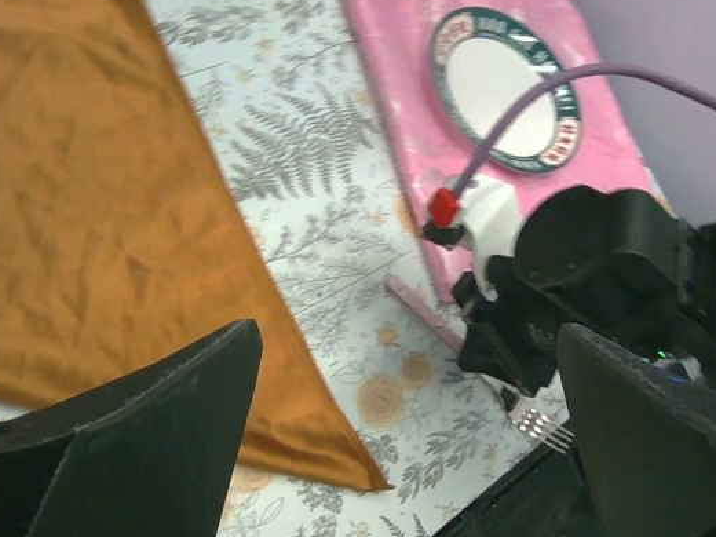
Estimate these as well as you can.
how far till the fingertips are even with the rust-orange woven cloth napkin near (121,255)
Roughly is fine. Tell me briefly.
Estimated 157 millimeters.
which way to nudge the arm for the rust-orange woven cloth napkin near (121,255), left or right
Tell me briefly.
Confirmed: left.
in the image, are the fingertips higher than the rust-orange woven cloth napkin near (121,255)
No.
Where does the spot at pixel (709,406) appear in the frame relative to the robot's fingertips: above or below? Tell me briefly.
In the frame, the spot at pixel (709,406) is below the robot's fingertips.
